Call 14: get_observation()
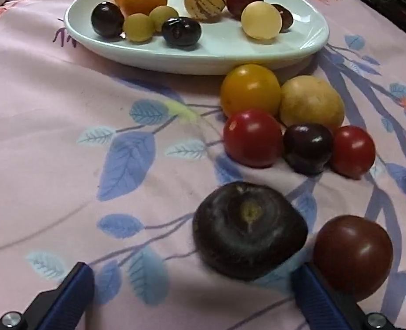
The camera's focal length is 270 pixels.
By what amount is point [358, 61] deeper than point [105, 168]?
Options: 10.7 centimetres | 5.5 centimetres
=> 10.7 centimetres
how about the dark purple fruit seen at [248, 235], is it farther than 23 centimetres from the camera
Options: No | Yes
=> No
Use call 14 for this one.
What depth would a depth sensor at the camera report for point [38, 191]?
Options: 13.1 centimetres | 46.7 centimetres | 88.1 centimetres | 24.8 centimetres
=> 13.1 centimetres
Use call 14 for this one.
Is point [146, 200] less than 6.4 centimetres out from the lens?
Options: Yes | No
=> No
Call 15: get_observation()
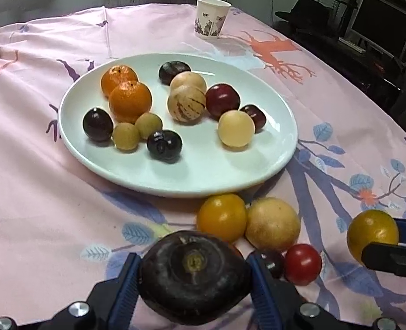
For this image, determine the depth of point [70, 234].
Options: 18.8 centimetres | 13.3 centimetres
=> 18.8 centimetres
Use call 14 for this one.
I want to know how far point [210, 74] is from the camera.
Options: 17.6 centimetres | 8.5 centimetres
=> 17.6 centimetres
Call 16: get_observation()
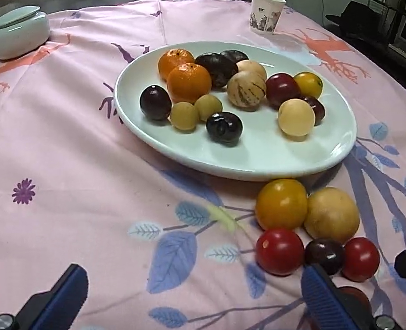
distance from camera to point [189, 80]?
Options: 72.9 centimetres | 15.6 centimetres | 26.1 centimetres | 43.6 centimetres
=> 26.1 centimetres
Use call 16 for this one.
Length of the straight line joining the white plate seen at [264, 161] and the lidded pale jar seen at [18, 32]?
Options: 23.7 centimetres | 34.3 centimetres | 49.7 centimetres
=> 49.7 centimetres
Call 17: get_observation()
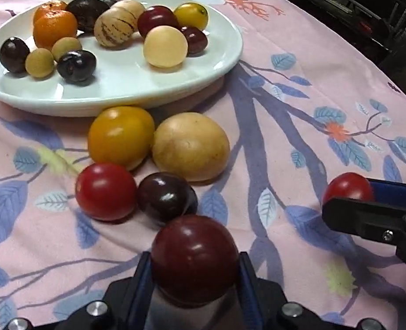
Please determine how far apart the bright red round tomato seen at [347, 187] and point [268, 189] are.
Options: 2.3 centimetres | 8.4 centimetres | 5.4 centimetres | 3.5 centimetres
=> 5.4 centimetres
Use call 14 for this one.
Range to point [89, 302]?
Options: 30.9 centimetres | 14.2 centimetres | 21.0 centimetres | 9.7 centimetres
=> 9.7 centimetres
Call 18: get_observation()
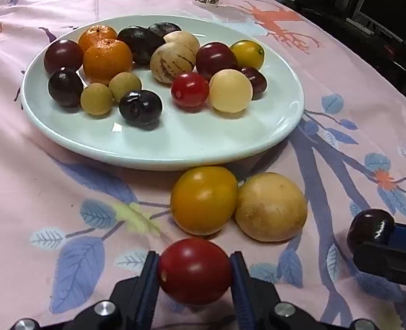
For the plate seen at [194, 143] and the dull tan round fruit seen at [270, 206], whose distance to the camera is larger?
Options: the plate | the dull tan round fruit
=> the plate
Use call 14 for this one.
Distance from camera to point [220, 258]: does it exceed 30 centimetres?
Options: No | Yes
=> No
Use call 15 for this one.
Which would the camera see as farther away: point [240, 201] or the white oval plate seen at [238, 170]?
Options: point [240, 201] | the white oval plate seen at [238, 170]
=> the white oval plate seen at [238, 170]
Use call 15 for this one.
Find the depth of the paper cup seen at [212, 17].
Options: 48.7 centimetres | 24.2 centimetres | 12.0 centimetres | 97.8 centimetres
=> 48.7 centimetres
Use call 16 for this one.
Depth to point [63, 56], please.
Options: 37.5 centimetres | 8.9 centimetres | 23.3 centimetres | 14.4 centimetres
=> 37.5 centimetres
